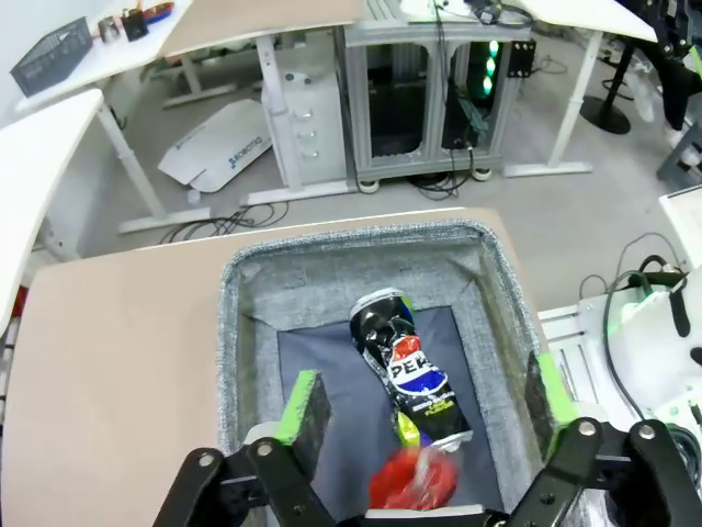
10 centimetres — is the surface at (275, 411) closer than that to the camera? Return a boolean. false
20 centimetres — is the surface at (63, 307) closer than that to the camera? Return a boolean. false
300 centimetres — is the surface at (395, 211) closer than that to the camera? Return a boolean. true
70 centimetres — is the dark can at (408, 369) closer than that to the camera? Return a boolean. true
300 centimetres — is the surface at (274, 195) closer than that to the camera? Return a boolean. true
